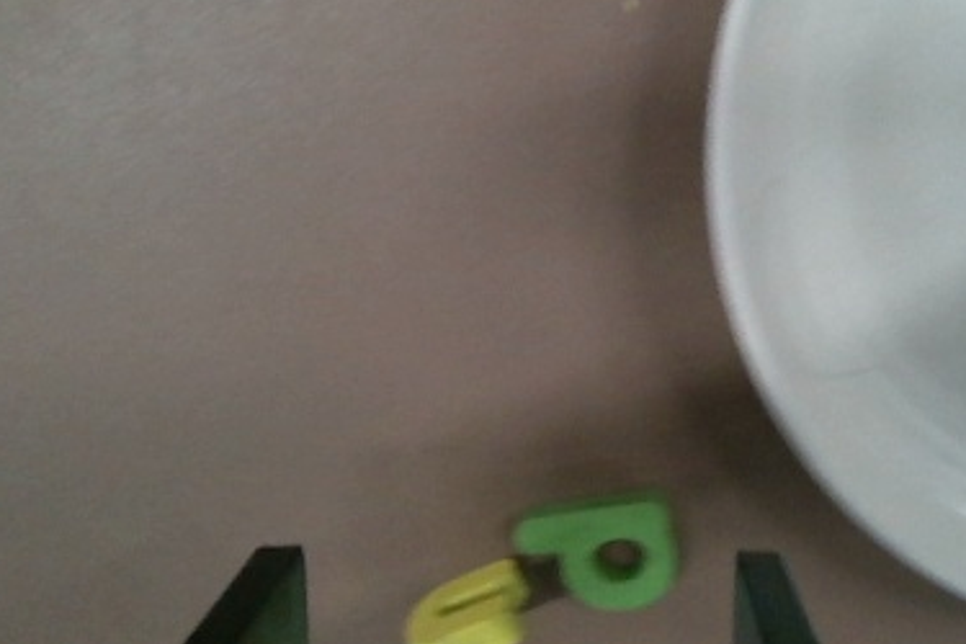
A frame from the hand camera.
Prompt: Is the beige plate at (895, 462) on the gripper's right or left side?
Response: Right

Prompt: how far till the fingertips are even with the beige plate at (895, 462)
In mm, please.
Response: Roughly 32 mm

